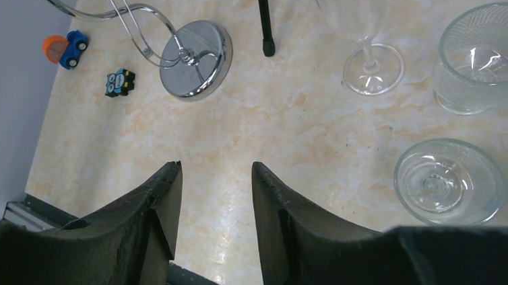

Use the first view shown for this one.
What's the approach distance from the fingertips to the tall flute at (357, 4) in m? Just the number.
0.113
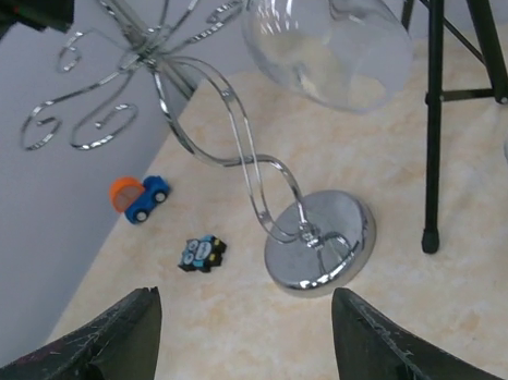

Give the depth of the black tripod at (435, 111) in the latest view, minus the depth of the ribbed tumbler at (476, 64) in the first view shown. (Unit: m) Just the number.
0.173
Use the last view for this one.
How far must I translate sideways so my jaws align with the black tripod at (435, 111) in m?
0.172 right
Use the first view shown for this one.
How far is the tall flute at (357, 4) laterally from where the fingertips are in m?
0.097 right
